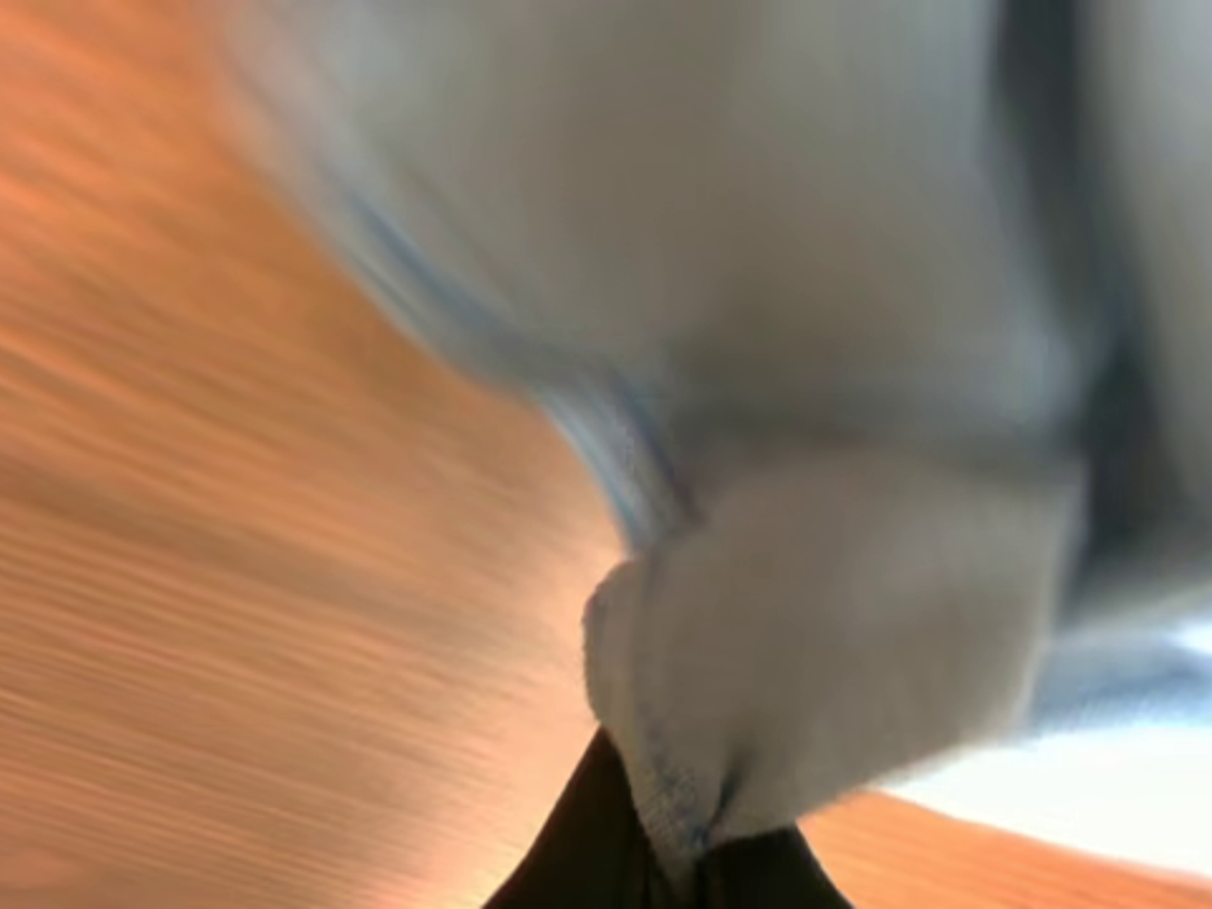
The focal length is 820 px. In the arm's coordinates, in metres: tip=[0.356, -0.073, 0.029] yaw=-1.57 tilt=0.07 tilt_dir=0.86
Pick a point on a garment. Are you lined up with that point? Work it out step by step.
Garment: at (968, 289)
Spot straight below the gripper: (682, 577)
Gap right in the image ≈ 0.040 m
Gap up in the image ≈ 0.044 m
Image right, in the arm's axes = (cos(yaw), sin(yaw)) = (cos(-1.57), sin(-1.57)) = (0.001, -1.000)
Image up, in the arm's axes = (-sin(yaw), cos(yaw)) = (1.000, 0.001)
Move = gap right × image right + gap up × image up = 0.040 × (0.001, -1.000) + 0.044 × (1.000, 0.001) = (0.044, -0.040) m
Goal = tip + move = (0.356, -0.073) + (0.044, -0.040) = (0.400, -0.113) m
Length of the move = √(0.044² + (-0.040)²) = 0.059 m
Lined up (within 0.02 m)? 0.059 ≥ 0.02, so no
